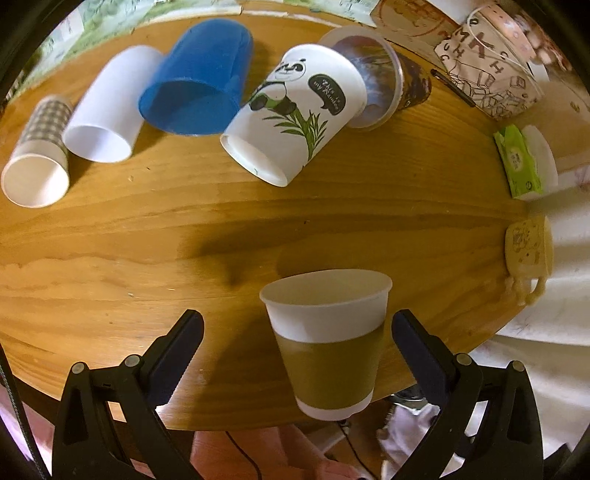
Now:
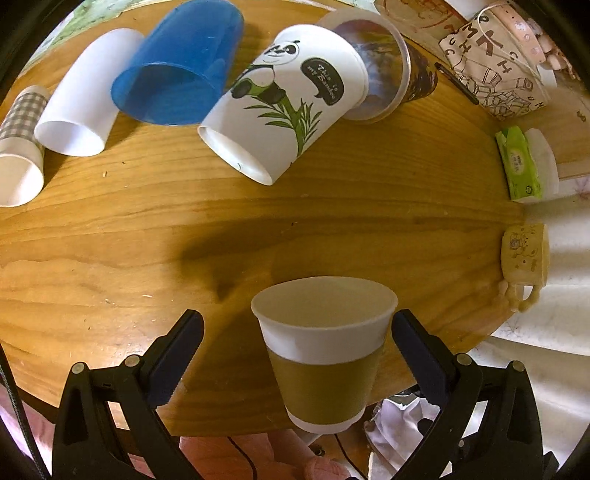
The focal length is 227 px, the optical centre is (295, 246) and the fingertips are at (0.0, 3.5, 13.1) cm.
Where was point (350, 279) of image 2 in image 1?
[355, 270]
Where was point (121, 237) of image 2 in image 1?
[145, 235]
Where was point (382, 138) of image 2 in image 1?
[383, 143]
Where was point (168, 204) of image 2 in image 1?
[191, 205]
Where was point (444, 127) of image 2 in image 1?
[442, 131]
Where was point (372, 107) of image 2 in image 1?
[372, 115]
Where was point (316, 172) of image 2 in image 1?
[325, 176]
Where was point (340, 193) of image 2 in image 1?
[346, 194]
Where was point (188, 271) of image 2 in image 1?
[211, 266]
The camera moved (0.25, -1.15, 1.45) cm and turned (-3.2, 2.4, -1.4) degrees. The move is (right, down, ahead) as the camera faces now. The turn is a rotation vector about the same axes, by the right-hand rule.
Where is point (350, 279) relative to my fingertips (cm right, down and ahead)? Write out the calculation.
Match in image 1: (355, 270)
Lens distortion: small
With the camera's turn undone = (355, 270) rotated by (3.2, -2.4, 1.4) degrees = (344, 258)
Parallax in y = 258 - 279 = -21 px
Pixels from centre = 258 - 246 = 12 px
Depth = (focal length * move down - pixels from centre * move ahead) / parallax = (227 * (-1.15) - 12 * 1.45) / (-21) = (-261.05 - 17.4) / (-21) = -278.45 / (-21) = 13.3 cm
Right of the camera = (x - centre x) * depth / focal length = (350 - 295) * 13.3 / 227 = 3.2 cm
Down from the camera = (y - centre y) * depth / focal length = (279 - 246) * 13.3 / 227 = 1.9 cm
From the fingertips = (right, down, depth) - fingertips = (3.2, 1.9, 13.3) - (0.0, 3.5, 13.1) = (3.2, -1.6, 0.2) cm
If I closed now, would that point be between the fingertips? maybe
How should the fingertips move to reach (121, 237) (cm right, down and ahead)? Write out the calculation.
Match in image 1: (145, 235)
Lens distortion: large, but it mostly cancels out here
With the camera's turn undone = (145, 235) rotated by (3.2, -2.4, 1.4) degrees = (131, 218)
Parallax in y = 218 - 237 = -19 px
Pixels from centre = 218 - 246 = -28 px
Depth = (focal length * move down - pixels from centre * move ahead) / parallax = (227 * (-1.15) - (-28) * 1.45) / (-19) = (-261.05 - (-40.6)) / (-19) = -220.45 / (-19) = 11.6 cm
Right of the camera ~ -11.4 cm
Down from the camera ~ -0.6 cm
From the fingertips = (right, down, depth) - fingertips = (-11.4, -0.6, 11.6) - (0.0, 3.5, 13.1) = (-11.4, -4.1, -1.5) cm
If I closed now, would that point be between the fingertips? no
